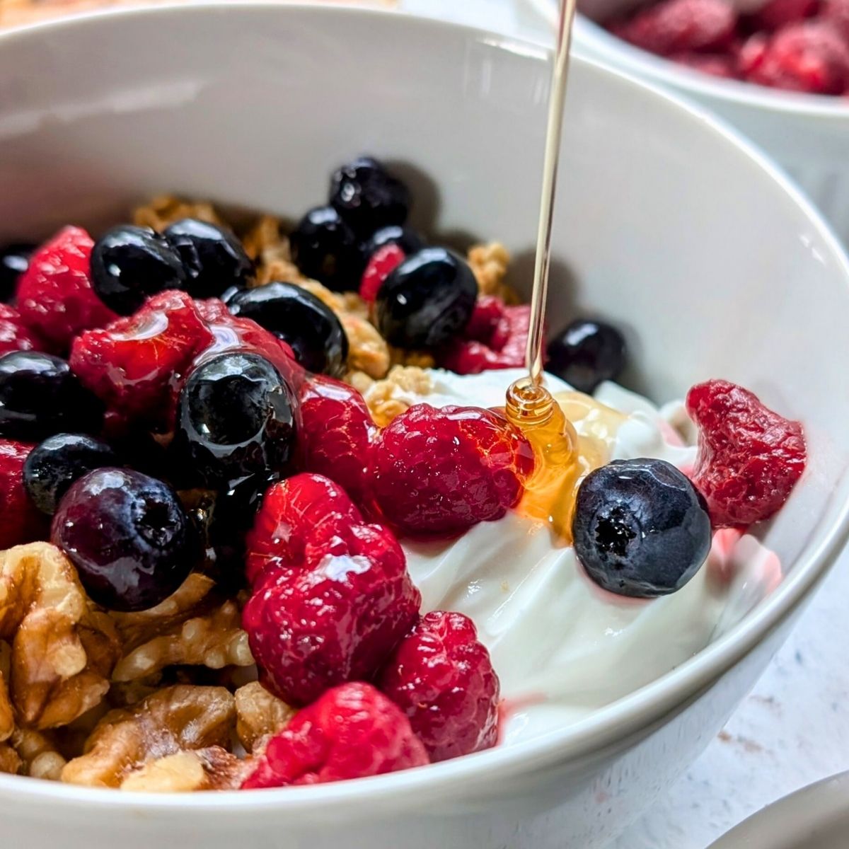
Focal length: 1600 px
Using depth, how far is the walnut piece at x=153, y=734 from the raspberry at x=330, y=611? A rough figure will do.
Answer: 23 millimetres
So how far away from us is the walnut piece at x=153, y=734 in this picture? A rough figure will do.
Answer: 160 millimetres
Range to the raspberry at x=330, y=611? A rough figure will do.
Answer: 153 millimetres
What's the distance from my viewpoint to the blueberry at x=126, y=538? A rough figure will do.
Answer: 160 millimetres
